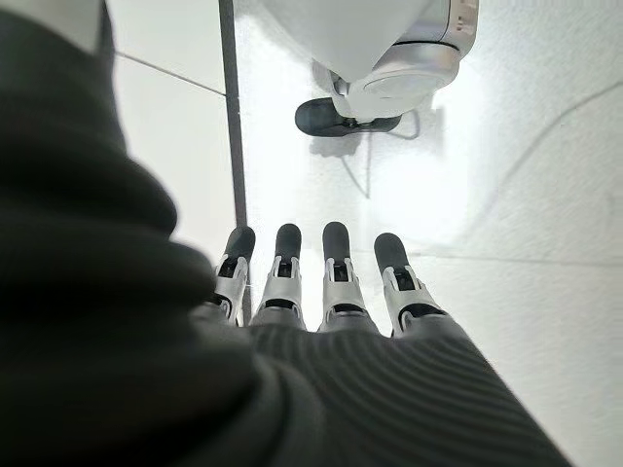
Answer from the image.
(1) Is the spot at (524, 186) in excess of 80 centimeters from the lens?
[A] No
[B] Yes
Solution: A
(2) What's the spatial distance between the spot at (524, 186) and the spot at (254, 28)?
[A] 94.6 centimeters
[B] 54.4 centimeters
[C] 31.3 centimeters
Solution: B
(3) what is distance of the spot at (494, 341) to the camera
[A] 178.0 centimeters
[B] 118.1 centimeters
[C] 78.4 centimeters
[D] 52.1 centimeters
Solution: D
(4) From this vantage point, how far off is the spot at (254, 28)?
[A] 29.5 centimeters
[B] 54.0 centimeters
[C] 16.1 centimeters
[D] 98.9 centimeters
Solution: B
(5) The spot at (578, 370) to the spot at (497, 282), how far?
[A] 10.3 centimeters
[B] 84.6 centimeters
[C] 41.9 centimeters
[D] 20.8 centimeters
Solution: D
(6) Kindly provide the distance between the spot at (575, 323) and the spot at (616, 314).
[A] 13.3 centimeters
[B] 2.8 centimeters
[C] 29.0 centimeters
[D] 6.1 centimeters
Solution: D
